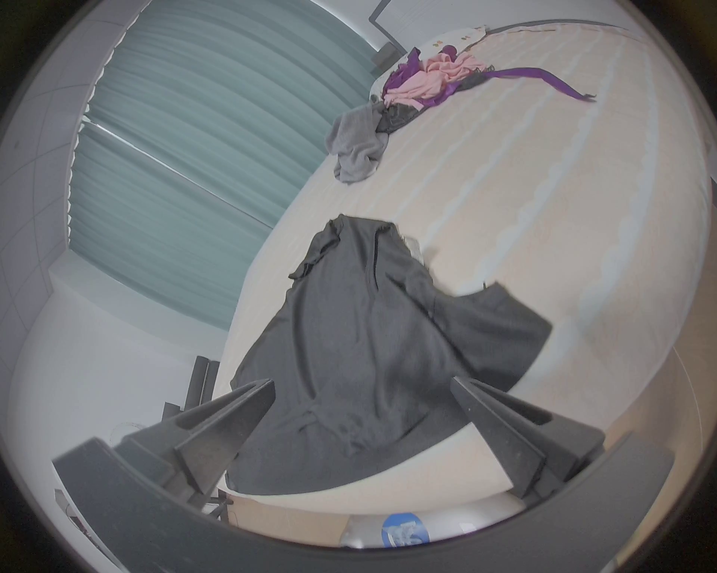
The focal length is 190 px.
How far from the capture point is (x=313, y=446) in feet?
0.562

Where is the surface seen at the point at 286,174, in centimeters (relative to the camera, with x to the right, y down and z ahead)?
(-58.4, -91.1, 138.4)

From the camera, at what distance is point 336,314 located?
0.823 ft

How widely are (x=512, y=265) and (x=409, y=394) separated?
121 mm

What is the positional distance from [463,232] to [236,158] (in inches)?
68.85

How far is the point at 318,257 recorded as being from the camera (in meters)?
0.353

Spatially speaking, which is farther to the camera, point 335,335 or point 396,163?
point 396,163

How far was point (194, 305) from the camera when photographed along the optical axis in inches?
75.59

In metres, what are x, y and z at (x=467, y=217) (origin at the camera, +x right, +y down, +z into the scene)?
(0.106, -0.066, 0.166)

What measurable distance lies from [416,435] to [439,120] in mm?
470

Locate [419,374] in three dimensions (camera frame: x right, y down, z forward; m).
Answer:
(0.044, 0.063, 0.128)

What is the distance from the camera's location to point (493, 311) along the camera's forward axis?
11.0 centimetres

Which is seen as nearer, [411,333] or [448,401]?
[448,401]

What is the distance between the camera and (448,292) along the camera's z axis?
15.3cm

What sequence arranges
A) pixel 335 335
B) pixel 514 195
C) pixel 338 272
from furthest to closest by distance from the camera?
1. pixel 338 272
2. pixel 335 335
3. pixel 514 195

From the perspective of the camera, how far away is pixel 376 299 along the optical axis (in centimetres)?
19.8

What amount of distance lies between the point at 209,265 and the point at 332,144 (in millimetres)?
1958

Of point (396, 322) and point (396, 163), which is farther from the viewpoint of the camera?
point (396, 163)

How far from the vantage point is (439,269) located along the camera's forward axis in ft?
0.556

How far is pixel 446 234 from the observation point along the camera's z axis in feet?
0.584

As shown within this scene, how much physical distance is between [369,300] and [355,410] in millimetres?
112

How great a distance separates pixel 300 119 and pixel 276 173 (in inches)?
18.19

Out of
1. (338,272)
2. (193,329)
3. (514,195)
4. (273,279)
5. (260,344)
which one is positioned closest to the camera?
(514,195)
